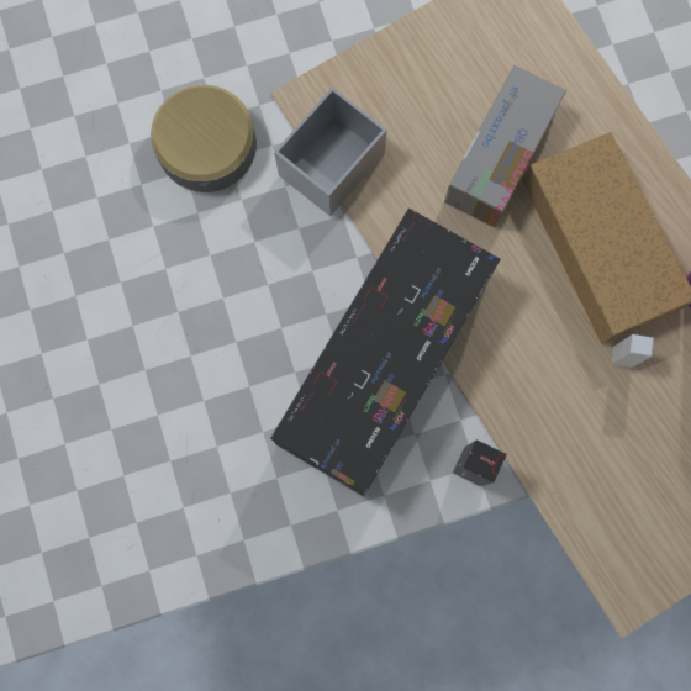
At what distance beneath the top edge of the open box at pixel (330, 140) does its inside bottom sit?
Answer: 5 cm
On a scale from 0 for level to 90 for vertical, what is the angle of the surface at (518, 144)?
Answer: 0°
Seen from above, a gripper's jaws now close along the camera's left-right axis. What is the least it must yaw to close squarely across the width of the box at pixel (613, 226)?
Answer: 22°
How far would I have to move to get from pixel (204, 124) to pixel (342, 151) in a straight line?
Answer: 12 cm
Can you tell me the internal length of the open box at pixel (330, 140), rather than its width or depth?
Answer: 7 cm
